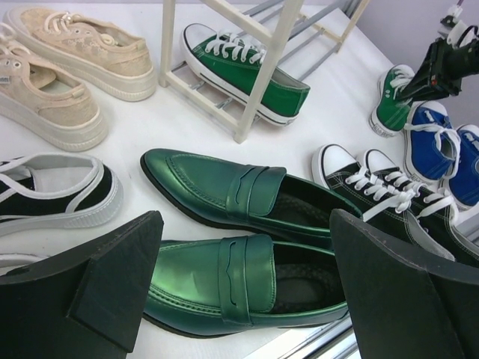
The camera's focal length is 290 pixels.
What's the spacing between the jaw tips and the black sneaker near (383, 205), in inches?
13.3 inches
How far forward along the tool axis does the dark green loafer near (227, 286) sit relative to the gripper's fingertips, in inches?
1.1 inches
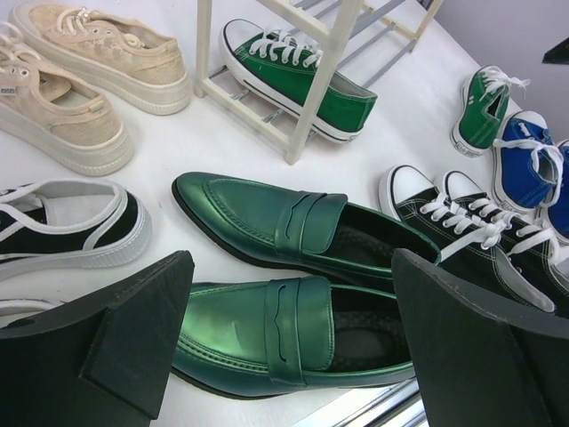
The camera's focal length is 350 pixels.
What's the spacing between the jaw tips and the glossy dark green loafer near (260, 340), in inches?
7.0 inches
How far forward along the tool axis does the black sneaker near (473, 255) sit relative to the gripper's fingertips, in inches?
5.8 inches
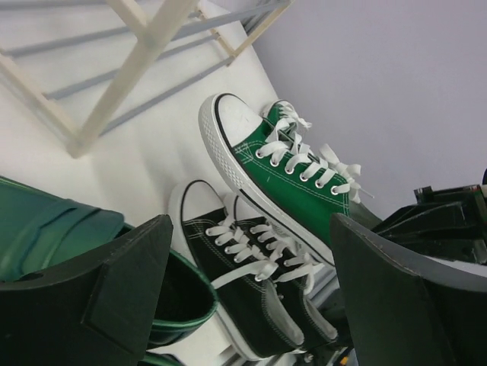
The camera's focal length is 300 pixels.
What's the spacing between the jaw tips and the black sneaker near (261, 329), in inches?
10.3 inches
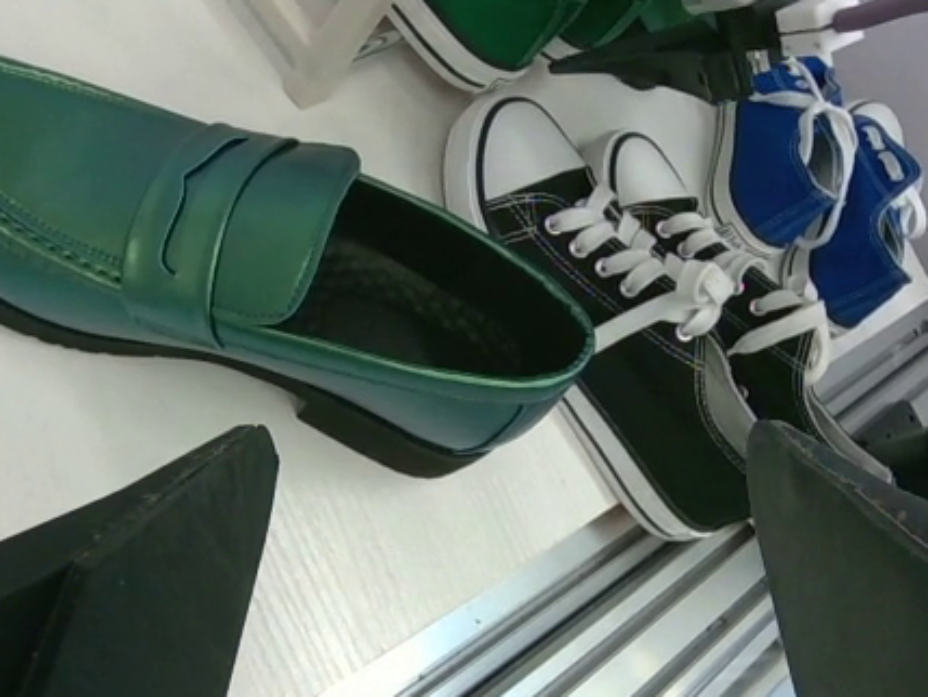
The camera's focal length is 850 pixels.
What's the spacing between the jaw tips and the glossy dark green loafer near (94, 217), in inches?
7.5 inches
